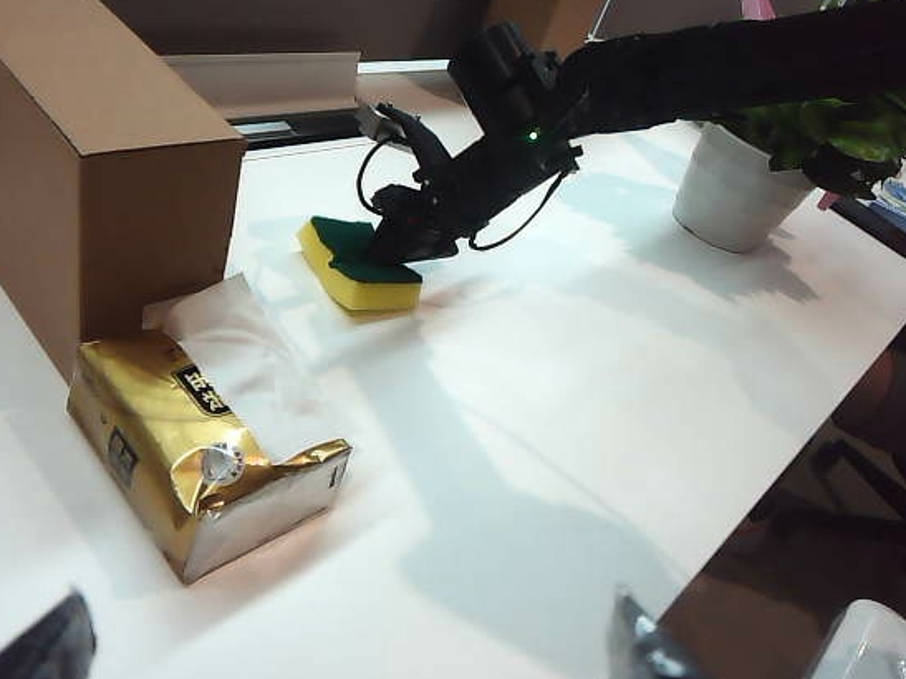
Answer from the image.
Q: In the picture, is moving to the box located at (88, 169) from the centre a move towards or away from the right edge?
a) away from
b) towards
A: a
Q: To move the box located at (88, 169) off the picture by the shortest route, should it be slid left or right?
a) left
b) right
A: a
Q: Quick one, camera's view: which side of the tissue pack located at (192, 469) is farther from the gripper, right or left?
a) left
b) right
A: a
